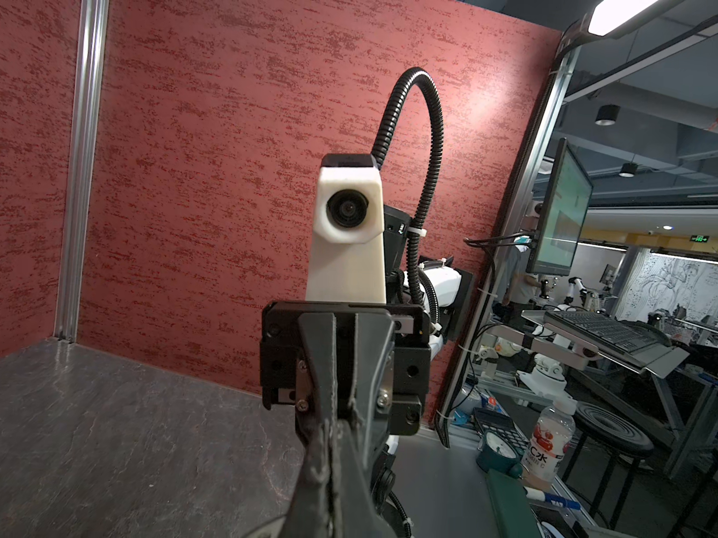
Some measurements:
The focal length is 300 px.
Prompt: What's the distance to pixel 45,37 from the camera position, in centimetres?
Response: approximately 53.6 cm

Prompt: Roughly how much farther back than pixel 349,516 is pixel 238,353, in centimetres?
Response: approximately 72.4 cm

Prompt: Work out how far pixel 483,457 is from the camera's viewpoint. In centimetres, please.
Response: approximately 73.3 cm

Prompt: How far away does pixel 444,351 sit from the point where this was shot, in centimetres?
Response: approximately 80.5 cm

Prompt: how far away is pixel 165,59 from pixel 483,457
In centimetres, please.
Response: approximately 112.8 cm

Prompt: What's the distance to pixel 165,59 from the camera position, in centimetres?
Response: approximately 65.2 cm

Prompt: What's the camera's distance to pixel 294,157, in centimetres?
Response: approximately 70.9 cm

